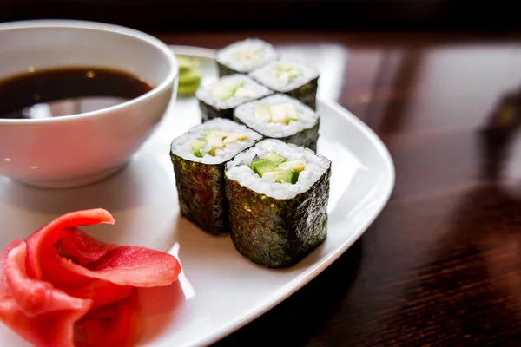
**Question:** 1 cm wide hole, the sushi roll at (277, 202) pass or not
**Answer:** nope

**Question:** Next: overall length of the avocado filling at (214, 141). Report lengths in cm.
**Answer:** 1.6 cm

**Question:** The length of the sushi rice at (269, 185) is what? Report lengths in cm.
**Answer:** 2.8 cm

**Question:** Depth of the sushi rice at (269, 185) from the viewer? Report lengths in cm.
**Answer:** 18.1 cm

**Question:** how far away is the avocado filling at (214, 141) from the sushi rice at (269, 185)
Report lengths in cm.
**Answer:** 2.7 cm

